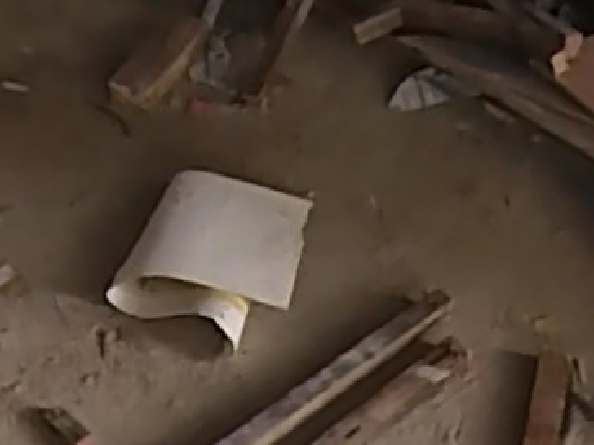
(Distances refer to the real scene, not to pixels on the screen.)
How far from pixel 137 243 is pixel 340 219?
241mm

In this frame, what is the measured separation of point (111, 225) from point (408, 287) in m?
0.324

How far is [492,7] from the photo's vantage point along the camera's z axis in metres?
1.310

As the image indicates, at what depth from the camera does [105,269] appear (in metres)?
1.058

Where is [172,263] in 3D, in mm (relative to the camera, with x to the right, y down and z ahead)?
(-123, 41, 1035)

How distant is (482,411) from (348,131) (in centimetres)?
44.3

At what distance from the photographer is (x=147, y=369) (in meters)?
0.993

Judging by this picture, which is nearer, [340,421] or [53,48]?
[340,421]

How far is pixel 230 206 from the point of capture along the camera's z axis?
1.117m

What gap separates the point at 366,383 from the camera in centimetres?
97.0

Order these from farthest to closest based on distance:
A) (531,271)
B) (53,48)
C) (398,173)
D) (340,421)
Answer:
(53,48), (398,173), (531,271), (340,421)

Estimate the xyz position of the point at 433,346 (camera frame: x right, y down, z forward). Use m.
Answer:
(0.135, 0.123, 1.007)

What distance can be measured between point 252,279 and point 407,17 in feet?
1.594

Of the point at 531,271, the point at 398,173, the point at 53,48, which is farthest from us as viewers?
the point at 53,48

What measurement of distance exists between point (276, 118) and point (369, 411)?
1.530 feet

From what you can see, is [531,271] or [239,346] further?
[531,271]

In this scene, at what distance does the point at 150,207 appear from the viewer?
113.6 cm

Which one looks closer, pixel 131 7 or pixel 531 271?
pixel 531 271

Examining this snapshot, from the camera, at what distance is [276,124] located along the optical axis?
1271mm

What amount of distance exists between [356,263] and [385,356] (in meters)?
0.165

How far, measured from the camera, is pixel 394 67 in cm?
133.5

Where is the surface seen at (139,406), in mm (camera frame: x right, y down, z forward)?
(-145, 171, 958)

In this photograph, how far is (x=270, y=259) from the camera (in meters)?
1.058
